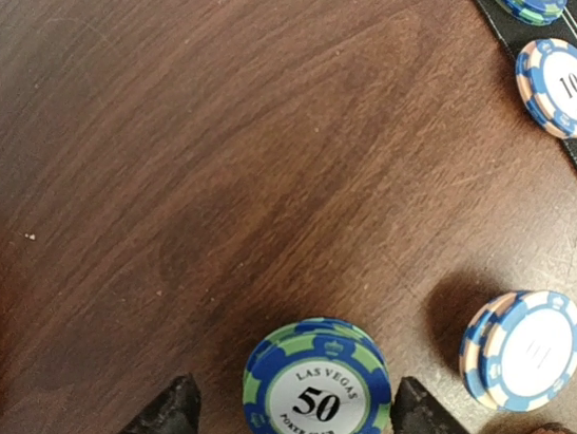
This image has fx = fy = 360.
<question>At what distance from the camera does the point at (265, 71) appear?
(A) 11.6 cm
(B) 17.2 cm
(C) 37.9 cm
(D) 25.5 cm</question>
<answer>(A) 11.6 cm</answer>
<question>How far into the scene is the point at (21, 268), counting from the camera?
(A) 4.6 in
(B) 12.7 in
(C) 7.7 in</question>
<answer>(A) 4.6 in</answer>
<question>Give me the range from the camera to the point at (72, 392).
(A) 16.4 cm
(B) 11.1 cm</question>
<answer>(B) 11.1 cm</answer>
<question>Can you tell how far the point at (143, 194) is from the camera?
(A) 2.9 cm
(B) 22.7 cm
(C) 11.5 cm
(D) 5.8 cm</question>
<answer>(C) 11.5 cm</answer>
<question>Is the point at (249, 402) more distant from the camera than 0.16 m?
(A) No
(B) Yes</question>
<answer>(A) No</answer>
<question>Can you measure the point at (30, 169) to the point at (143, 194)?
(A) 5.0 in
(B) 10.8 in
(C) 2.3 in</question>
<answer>(C) 2.3 in</answer>
